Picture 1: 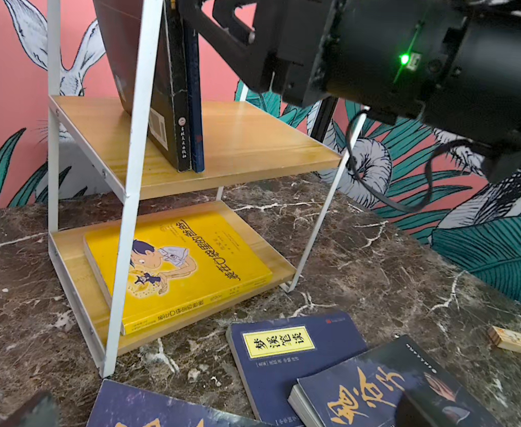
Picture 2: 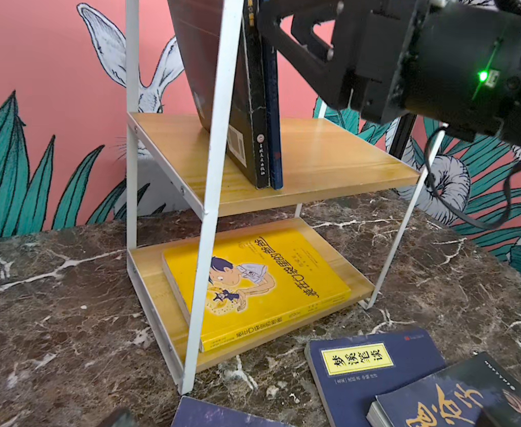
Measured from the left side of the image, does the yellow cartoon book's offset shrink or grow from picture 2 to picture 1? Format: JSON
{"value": "shrink"}
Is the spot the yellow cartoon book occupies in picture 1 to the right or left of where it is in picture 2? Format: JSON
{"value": "left"}
